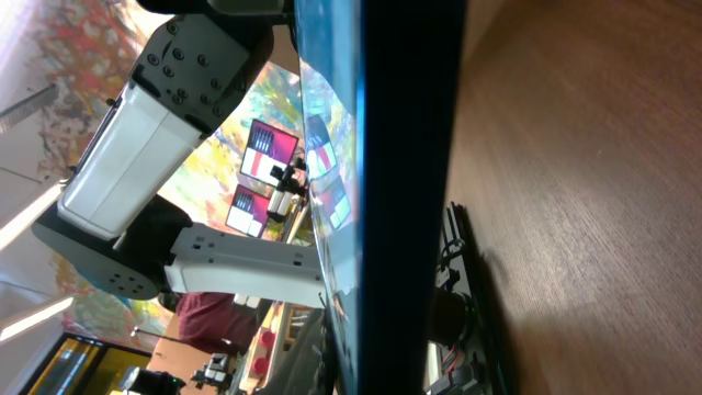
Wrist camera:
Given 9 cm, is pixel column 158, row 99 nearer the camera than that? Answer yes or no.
no

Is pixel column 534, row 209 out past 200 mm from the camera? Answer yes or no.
yes

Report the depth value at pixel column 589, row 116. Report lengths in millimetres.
Somewhere near 389 mm.

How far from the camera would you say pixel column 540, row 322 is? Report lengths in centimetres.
35.2 cm or so.

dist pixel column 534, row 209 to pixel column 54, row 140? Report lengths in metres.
~2.875 m

